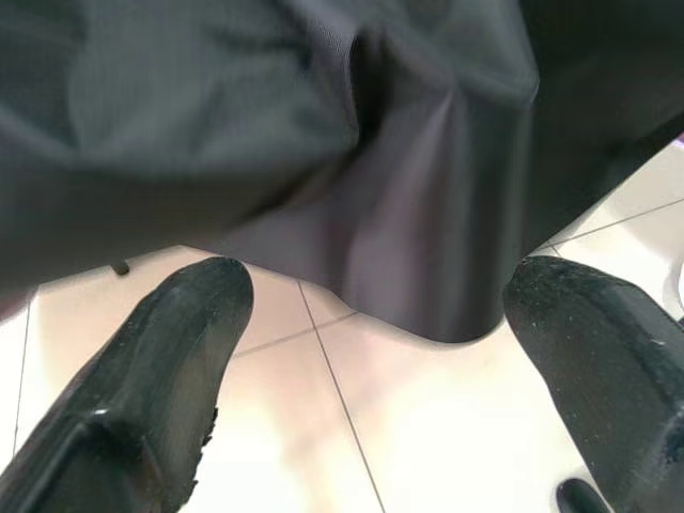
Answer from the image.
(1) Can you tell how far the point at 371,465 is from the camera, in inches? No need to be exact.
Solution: around 27 inches
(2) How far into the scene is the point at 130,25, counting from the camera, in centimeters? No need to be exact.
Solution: around 12 centimeters
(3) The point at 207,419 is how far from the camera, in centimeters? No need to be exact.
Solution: around 8 centimeters
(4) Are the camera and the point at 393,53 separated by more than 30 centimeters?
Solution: no
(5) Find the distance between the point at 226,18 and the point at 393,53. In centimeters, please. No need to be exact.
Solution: around 5 centimeters
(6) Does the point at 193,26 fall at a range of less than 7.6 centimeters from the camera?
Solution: no
